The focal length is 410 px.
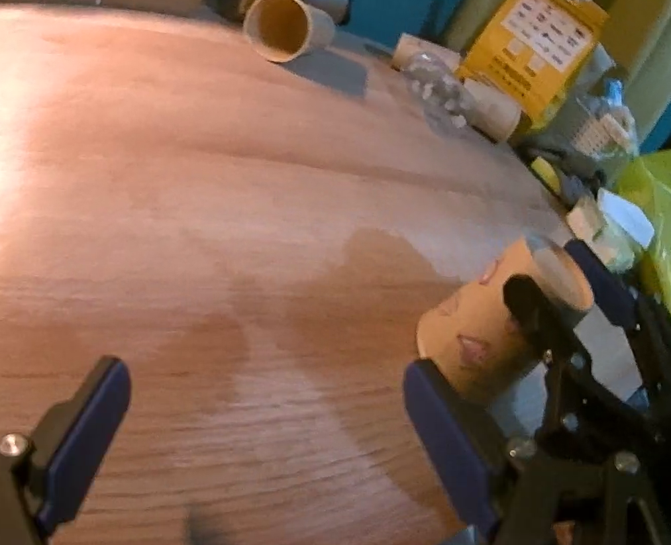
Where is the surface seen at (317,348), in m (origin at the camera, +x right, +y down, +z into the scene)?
(-0.008, 0.036, 0.191)

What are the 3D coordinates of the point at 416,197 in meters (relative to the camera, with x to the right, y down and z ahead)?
(0.066, -0.060, 0.319)

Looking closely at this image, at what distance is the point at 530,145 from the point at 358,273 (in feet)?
1.398

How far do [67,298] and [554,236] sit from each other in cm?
47.3

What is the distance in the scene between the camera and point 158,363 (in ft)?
0.484

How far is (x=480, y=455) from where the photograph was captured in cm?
7.7

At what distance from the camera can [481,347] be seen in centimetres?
19.1

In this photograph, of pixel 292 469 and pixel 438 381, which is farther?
pixel 292 469

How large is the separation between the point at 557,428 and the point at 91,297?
18.8 cm

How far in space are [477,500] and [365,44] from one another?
590mm

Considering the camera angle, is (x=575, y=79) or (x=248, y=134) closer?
(x=248, y=134)

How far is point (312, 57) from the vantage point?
0.403m

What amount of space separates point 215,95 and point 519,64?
0.446 metres

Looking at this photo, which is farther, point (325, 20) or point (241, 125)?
point (325, 20)

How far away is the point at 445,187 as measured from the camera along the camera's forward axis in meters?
0.356

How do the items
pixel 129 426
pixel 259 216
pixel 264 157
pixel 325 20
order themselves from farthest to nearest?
pixel 325 20 > pixel 264 157 > pixel 259 216 > pixel 129 426

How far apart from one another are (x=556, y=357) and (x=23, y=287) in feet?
0.722

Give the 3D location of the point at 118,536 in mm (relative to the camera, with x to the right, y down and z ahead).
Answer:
(-69, 92, 103)

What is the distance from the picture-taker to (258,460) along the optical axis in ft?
0.478

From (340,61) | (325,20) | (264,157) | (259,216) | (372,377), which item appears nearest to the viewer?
(372,377)

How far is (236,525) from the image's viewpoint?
0.414 feet

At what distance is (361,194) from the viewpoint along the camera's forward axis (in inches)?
11.15

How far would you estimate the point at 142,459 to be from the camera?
12.3 cm
